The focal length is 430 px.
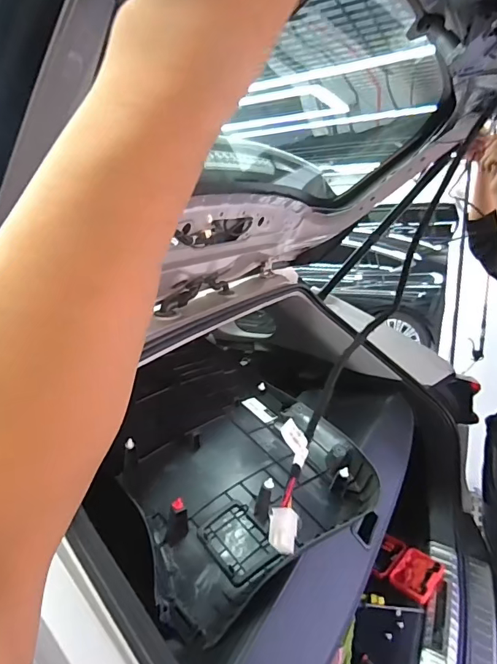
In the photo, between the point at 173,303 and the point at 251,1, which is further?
the point at 173,303

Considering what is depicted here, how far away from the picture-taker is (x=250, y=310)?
1.237 meters

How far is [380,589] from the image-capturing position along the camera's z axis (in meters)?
1.267

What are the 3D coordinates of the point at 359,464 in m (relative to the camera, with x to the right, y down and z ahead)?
(0.254, 0.303, 1.006)

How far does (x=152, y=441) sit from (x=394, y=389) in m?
0.846

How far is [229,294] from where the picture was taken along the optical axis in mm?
1122

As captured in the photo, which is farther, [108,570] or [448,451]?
[448,451]

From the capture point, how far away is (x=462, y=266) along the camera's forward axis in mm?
2462

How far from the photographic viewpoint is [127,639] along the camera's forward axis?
52.0cm

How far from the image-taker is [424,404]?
4.609ft

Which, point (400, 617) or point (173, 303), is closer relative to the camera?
point (173, 303)

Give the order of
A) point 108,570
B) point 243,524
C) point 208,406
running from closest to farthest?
point 108,570
point 243,524
point 208,406

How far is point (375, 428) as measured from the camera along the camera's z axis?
1.232m

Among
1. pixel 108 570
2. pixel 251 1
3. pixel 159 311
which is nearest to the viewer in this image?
pixel 251 1

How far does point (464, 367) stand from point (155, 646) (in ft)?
8.050

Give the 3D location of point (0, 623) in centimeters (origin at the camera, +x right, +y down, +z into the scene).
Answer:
(-9.4, 11.1, 16.4)

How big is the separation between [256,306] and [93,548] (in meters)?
0.816

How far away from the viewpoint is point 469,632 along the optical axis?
1.211 m

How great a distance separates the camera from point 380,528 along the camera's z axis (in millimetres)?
982

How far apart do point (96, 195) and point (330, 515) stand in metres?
0.875

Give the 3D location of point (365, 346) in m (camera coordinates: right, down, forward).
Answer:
(0.382, 0.047, 1.425)

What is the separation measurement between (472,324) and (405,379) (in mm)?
1284

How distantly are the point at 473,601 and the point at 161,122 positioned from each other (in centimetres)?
162.1
